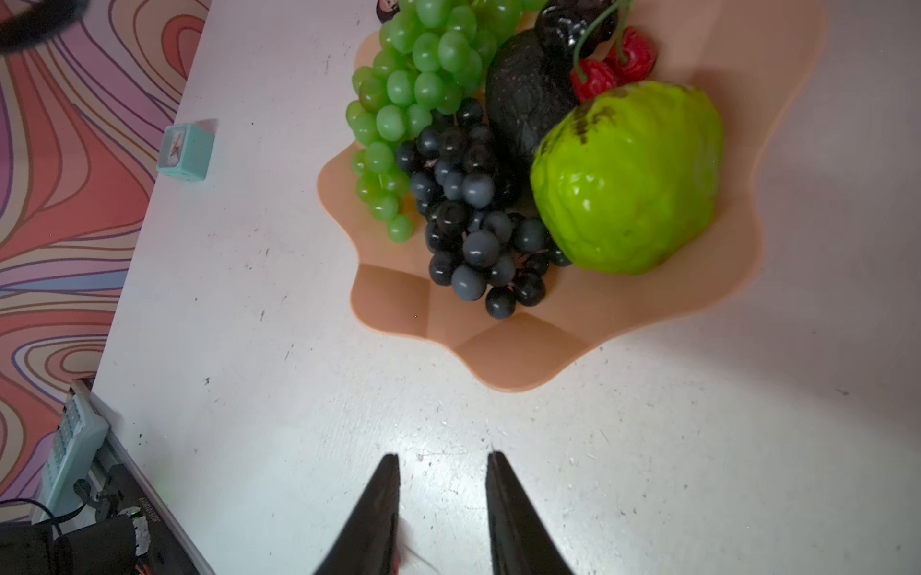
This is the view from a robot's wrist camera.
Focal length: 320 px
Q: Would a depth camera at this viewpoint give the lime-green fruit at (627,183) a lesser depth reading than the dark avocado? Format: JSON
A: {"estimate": "yes"}
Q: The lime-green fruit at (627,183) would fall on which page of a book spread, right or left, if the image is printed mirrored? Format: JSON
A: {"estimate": "left"}
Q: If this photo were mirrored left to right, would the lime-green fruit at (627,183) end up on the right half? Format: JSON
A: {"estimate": "no"}
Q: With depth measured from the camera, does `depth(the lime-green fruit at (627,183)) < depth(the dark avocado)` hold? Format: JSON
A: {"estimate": "yes"}
